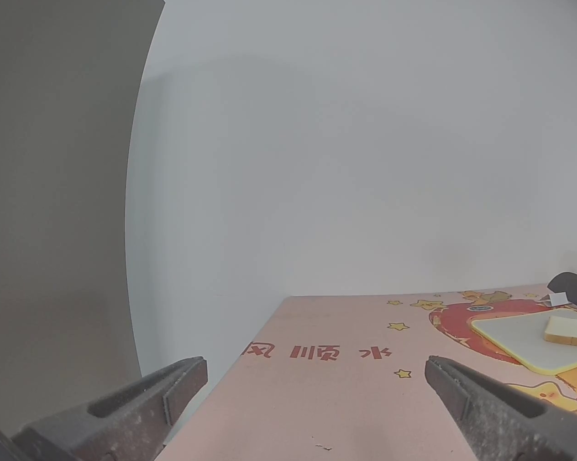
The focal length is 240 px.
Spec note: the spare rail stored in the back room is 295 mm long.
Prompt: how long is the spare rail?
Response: The spare rail is 295 mm long.

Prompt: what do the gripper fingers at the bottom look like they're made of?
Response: Dark grey plastic or metal

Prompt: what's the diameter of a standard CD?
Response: A standard CD is 120 mm across.

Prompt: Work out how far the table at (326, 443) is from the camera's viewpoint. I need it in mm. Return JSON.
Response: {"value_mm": 137}

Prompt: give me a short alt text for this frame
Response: Gripper view over a pink printed tabletop

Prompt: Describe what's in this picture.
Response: A wrist camera looks past two dark gripper fingers at a pinkish surface printed with red characters and yellow stars, with a pale board holding a small light block at the right and plain light walls behind.

